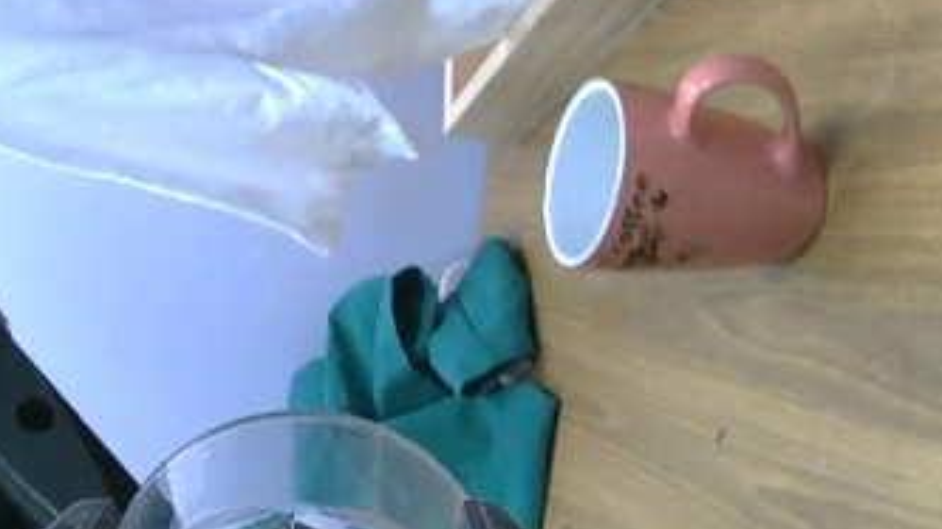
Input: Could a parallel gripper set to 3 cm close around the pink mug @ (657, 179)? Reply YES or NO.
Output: NO
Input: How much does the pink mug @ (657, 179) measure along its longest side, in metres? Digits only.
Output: 0.10
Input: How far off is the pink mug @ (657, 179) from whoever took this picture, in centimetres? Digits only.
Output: 38
